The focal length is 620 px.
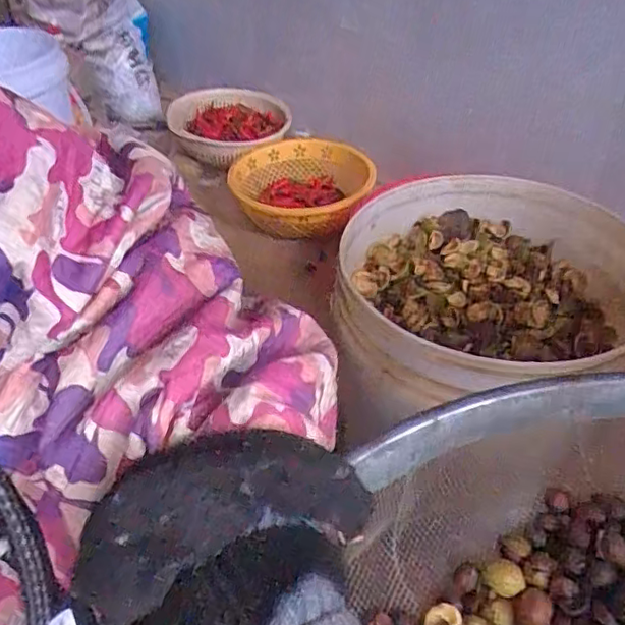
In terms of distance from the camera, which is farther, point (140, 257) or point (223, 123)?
point (223, 123)

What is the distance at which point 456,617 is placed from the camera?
327 millimetres

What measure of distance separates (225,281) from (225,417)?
72 mm

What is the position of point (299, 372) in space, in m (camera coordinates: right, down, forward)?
(-0.005, 0.023, 0.237)

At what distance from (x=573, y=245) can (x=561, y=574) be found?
462 millimetres

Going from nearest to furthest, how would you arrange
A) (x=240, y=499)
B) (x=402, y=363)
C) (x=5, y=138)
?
(x=240, y=499) → (x=5, y=138) → (x=402, y=363)

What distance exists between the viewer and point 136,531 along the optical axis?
188 millimetres

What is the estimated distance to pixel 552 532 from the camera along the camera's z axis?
355 millimetres

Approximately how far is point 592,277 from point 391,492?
0.503 metres

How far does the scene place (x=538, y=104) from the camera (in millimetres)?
885

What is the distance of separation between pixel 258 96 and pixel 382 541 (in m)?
1.345

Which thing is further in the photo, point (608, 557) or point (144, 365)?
point (608, 557)

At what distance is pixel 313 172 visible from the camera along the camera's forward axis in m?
1.368

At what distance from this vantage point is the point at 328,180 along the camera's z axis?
52.58 inches

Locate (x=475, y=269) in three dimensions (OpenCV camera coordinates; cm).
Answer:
(16.9, -4.5, 63.9)

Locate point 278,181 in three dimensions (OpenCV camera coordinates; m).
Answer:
(-0.075, -0.289, 1.363)

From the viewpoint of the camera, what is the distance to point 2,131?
0.723ft

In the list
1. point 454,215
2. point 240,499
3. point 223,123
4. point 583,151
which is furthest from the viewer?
point 223,123

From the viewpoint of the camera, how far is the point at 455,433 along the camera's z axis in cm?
33.3

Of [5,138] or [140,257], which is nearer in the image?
[5,138]

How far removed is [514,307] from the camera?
2.051 feet

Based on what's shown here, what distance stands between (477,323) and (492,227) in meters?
0.151

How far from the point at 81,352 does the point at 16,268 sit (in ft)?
0.135
